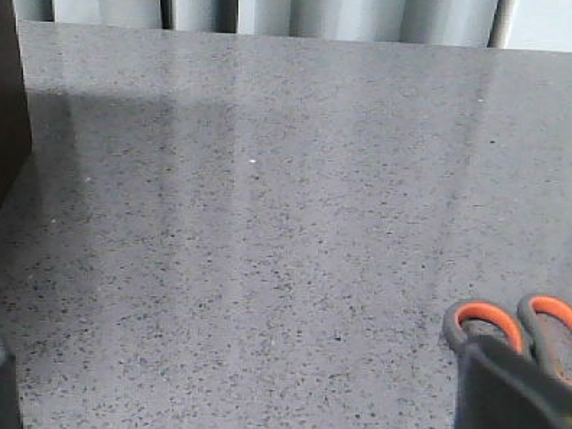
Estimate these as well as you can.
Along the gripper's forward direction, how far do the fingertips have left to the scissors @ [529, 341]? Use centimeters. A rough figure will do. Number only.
22
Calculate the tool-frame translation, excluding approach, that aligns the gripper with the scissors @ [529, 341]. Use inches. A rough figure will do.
right 6, down 5
